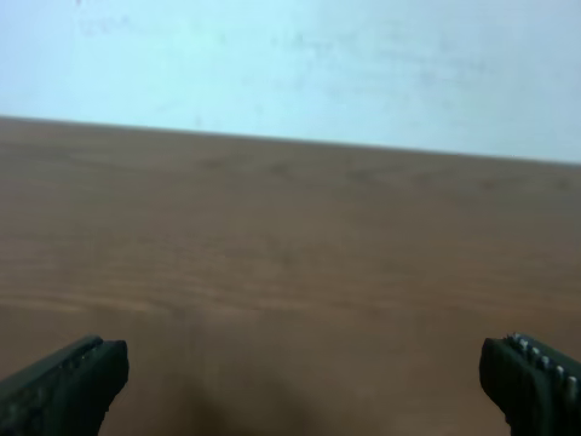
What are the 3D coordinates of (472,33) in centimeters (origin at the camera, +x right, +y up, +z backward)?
(25.8, 26.1, -54.3)

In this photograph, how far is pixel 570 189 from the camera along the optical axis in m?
0.58

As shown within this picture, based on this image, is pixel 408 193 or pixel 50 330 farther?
pixel 408 193

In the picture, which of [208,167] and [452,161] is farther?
[452,161]

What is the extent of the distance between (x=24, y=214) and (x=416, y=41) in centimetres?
52.5

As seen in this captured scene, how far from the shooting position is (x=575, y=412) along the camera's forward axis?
0.07 meters

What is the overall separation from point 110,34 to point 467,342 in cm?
54.4

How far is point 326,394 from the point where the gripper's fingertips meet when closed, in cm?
19.9

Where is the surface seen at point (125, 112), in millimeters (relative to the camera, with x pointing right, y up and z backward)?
(-236, 151, -570)

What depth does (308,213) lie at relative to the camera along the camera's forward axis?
451 mm

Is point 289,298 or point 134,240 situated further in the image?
point 134,240

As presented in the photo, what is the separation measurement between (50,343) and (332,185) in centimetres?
34.5

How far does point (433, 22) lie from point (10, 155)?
1.875 feet

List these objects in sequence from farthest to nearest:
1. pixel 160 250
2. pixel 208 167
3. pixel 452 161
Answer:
pixel 452 161
pixel 208 167
pixel 160 250

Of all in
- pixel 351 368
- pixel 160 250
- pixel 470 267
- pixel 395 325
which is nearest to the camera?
pixel 351 368

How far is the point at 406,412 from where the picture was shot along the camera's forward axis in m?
0.27

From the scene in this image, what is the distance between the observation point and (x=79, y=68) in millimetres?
532

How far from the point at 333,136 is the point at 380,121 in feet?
0.25

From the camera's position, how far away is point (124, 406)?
0.827 ft

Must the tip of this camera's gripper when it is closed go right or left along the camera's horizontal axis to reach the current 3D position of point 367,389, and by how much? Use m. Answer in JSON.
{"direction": "right", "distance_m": 0.052}

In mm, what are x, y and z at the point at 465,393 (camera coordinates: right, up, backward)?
(129, -129, -282)

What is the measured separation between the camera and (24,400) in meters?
0.07

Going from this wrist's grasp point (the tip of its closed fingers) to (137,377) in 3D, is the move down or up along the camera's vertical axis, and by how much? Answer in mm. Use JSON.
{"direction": "down", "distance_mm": 74}

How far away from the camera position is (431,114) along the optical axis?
1.992ft

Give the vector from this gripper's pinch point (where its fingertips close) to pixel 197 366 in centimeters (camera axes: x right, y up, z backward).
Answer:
(-6.8, -7.1, -18.5)

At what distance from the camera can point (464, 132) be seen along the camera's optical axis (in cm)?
62.9

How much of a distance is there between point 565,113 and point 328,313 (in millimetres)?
572
